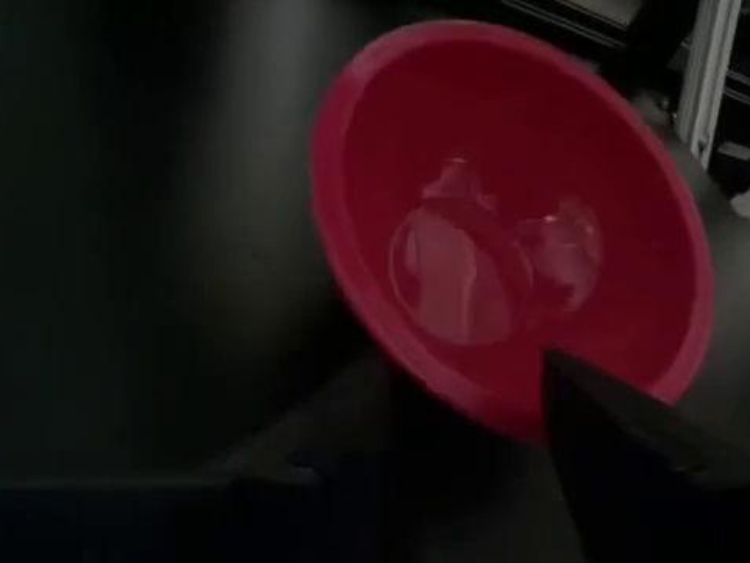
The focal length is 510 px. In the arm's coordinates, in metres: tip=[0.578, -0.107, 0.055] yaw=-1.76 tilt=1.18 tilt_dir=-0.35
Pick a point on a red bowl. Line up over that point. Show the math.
Red bowl: pixel (511, 232)
Going straight down, the gripper lands at: (421, 448)
Error right in the image ≈ 0.023 m
Error up in the image ≈ 0.075 m
Image right, in the arm's axes = (cos(yaw), sin(yaw)) = (cos(-1.76), sin(-1.76)) = (-0.188, -0.982)
Image up, in the arm's axes = (-sin(yaw), cos(yaw)) = (0.982, -0.188)
Move = error right × image right + error up × image up = 0.023 × (-0.188, -0.982) + 0.075 × (0.982, -0.188) = (0.069, -0.037) m
Target = tip + move = (0.578, -0.107) + (0.069, -0.037) = (0.647, -0.144) m
Length of the move = √(0.069² + (-0.037)²) = 0.078 m
Lined up already (within 0.02 m)? 0.078 ≥ 0.02, so no
